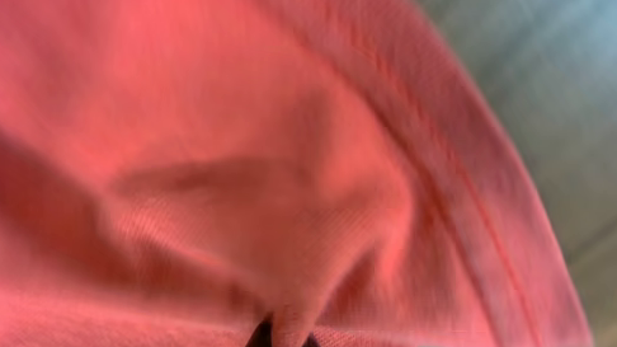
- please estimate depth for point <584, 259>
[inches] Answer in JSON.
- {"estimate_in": 3.5}
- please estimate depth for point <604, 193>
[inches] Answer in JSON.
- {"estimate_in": 3.2}
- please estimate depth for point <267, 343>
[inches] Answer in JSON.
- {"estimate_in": 3.1}
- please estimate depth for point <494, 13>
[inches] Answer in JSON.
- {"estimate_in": 2.7}
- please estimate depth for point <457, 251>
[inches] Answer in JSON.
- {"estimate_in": 3.5}
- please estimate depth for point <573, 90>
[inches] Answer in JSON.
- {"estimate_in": 2.9}
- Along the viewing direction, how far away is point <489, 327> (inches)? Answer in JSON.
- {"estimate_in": 3.8}
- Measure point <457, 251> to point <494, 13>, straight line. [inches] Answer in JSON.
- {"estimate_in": 1.9}
